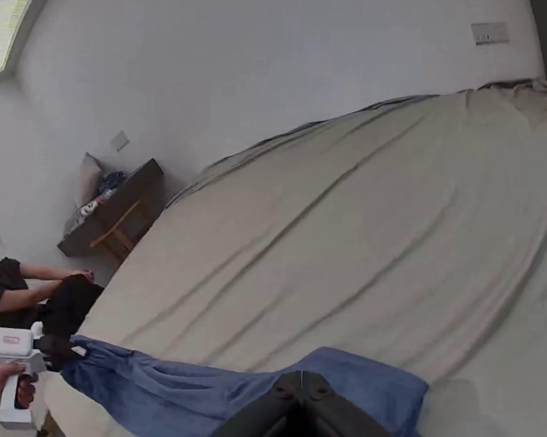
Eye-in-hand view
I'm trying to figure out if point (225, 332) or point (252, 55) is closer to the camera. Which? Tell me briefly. Looks like point (225, 332).
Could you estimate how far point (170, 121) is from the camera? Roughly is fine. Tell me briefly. Depth: 60 inches.
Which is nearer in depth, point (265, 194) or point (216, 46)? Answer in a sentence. That's point (265, 194).
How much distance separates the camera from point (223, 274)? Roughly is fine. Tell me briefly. 24 inches or so.
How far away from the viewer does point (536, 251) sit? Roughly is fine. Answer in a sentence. It's 10 inches away.
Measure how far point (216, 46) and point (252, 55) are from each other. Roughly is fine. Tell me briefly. Estimated: 8 inches.
